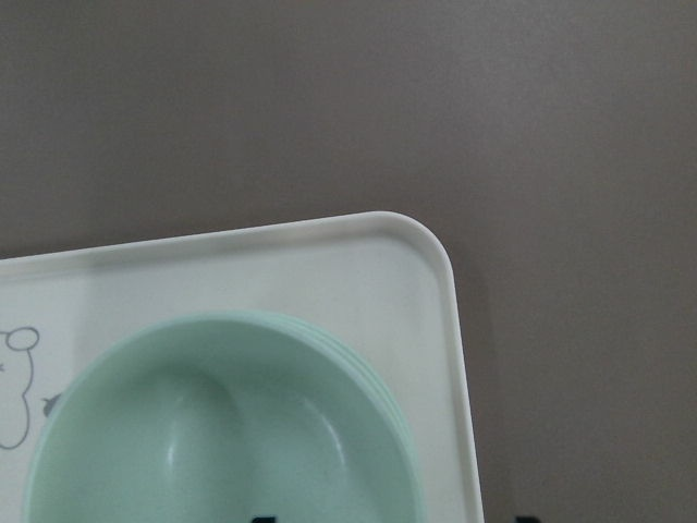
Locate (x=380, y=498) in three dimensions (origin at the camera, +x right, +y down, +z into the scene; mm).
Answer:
(14, 105, 222)

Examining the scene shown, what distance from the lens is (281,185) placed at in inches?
10.10

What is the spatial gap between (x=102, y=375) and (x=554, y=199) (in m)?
0.21

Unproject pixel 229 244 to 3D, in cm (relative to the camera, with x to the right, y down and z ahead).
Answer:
(-6.1, -0.8, 25.4)

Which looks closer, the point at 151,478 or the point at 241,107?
the point at 151,478

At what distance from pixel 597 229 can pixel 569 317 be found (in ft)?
0.14

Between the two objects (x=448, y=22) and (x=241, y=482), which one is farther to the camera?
(x=448, y=22)

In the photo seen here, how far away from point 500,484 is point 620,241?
126mm

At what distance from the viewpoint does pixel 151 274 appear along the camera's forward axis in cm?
26.0

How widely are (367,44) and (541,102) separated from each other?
0.09 m

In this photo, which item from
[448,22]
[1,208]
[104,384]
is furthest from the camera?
[1,208]

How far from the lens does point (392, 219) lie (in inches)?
9.47

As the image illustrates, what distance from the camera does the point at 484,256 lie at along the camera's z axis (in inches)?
9.54

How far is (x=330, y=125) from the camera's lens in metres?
0.26

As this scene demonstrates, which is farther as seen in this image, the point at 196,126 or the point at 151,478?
the point at 196,126

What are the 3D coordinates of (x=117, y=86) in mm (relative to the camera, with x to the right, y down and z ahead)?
(-125, -93, 271)

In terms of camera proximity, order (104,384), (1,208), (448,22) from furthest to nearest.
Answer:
(1,208) > (448,22) > (104,384)

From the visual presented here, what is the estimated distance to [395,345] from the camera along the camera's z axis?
0.24 metres

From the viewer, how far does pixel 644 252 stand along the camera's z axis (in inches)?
9.22

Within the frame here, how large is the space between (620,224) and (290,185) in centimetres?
16.0

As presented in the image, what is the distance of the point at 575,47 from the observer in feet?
0.80

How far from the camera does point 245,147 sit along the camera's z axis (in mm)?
260

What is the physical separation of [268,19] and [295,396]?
0.19 meters
